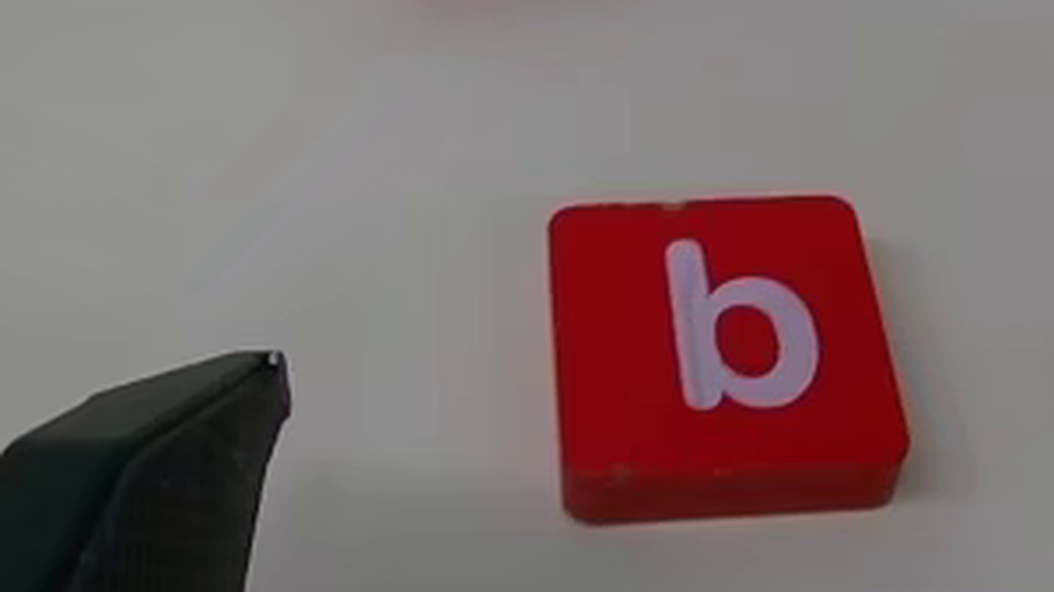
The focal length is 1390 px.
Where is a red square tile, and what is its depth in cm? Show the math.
Position in the image: (719, 338)
Endpoints: (558, 367), (887, 348)
Apparent size = √((887 − 558)² + (367 − 348)²) = 330 px
Physical size ≈ 3.0 cm
Depth = focal length × physical size / apparent size = 1390 × 3.0 / 330 = 12.6 cm
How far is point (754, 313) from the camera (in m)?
0.128
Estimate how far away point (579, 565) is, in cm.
12.2
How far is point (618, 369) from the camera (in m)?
0.123
